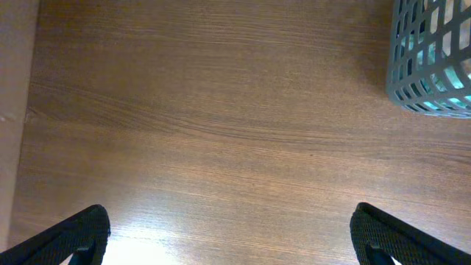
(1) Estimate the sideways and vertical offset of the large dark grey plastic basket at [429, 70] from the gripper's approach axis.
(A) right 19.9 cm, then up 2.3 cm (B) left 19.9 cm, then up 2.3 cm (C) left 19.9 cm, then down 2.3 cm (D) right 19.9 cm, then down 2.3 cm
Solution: (A) right 19.9 cm, then up 2.3 cm
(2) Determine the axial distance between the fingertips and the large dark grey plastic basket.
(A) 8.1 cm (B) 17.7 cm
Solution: (B) 17.7 cm
